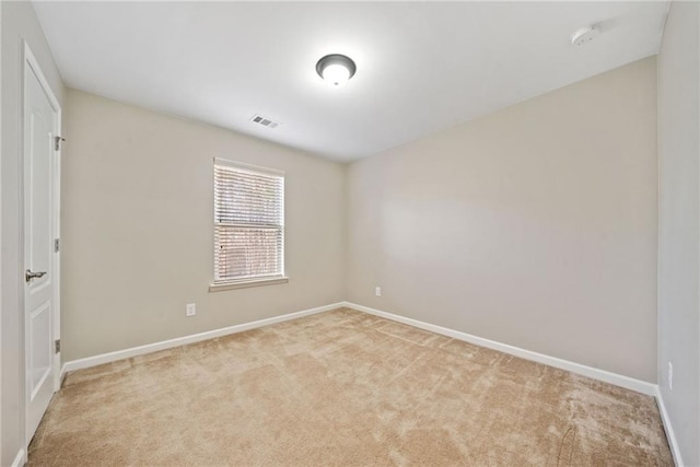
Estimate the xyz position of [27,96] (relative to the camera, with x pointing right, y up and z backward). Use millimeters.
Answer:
(-1760, 747, -1515)

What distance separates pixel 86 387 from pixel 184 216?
1.60m

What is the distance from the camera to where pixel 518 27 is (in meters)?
1.75

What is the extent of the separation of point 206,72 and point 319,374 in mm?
2587

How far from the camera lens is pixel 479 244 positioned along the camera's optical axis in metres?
2.93

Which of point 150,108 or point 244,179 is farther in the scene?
point 244,179

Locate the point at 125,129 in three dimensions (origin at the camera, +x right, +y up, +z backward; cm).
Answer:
(-209, 97, -258)

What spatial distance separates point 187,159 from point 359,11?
7.46 ft

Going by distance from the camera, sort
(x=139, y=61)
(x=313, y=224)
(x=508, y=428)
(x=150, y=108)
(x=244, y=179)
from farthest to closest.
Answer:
(x=313, y=224) → (x=244, y=179) → (x=150, y=108) → (x=139, y=61) → (x=508, y=428)

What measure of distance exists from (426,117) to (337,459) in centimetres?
300

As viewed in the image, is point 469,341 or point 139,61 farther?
point 469,341

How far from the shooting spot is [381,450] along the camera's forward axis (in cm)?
149

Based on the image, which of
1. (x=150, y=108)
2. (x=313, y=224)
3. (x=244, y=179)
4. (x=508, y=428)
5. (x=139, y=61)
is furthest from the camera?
(x=313, y=224)

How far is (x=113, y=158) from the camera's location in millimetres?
2520

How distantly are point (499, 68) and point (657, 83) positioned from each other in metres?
1.09

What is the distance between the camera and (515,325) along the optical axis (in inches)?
105

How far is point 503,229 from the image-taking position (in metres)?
2.76

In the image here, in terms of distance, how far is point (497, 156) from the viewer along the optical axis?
2818 millimetres

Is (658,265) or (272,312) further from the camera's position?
(272,312)

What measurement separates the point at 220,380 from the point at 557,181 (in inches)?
130

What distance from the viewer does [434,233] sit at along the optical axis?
131 inches

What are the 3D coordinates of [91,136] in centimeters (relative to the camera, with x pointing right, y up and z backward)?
(-226, 85, -242)

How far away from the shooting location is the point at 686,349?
1.31m
